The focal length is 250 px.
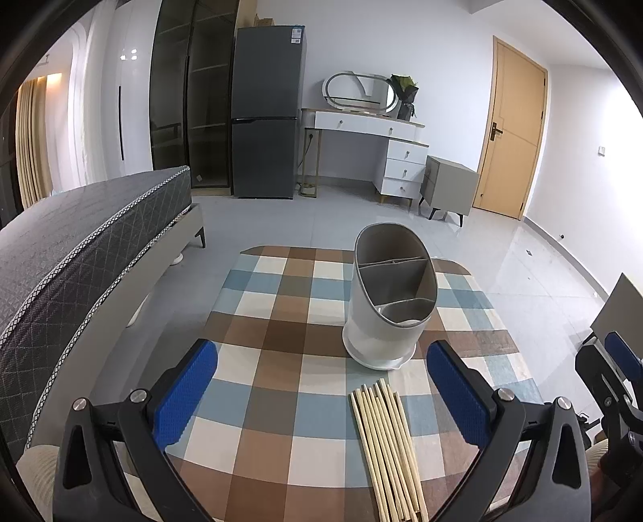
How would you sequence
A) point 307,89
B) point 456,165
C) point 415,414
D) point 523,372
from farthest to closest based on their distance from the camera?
point 307,89, point 456,165, point 523,372, point 415,414

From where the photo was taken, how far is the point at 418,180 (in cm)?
180.3

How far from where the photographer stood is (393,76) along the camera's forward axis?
5.064ft

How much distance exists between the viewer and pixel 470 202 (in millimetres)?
1642

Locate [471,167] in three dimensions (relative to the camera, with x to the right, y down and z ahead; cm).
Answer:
(158.4, -112.3, 208.1)

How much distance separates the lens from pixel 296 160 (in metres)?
1.750

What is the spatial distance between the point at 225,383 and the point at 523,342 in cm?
116.0

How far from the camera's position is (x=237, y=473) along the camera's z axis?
19.8cm

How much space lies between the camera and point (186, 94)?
1.352 m

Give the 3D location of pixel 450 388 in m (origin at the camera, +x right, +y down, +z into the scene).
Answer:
(0.051, 0.045, 0.080)

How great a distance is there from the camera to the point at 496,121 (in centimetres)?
173.7

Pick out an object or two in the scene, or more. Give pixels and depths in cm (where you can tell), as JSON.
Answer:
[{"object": "grey bed", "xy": [72, 240]}, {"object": "door", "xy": [510, 132], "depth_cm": 177.3}, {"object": "checkered tablecloth", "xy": [281, 329], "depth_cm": 38.6}, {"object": "white utensil holder", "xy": [388, 301]}, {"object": "fridge", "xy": [265, 124], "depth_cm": 148.9}, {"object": "white dresser", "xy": [404, 170], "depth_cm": 176.0}]

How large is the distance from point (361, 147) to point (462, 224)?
3.777ft

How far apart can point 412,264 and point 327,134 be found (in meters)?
2.133

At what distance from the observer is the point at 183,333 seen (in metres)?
0.759

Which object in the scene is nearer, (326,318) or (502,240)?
(326,318)

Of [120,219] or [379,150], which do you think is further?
[379,150]

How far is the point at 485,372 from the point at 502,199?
289.7 centimetres
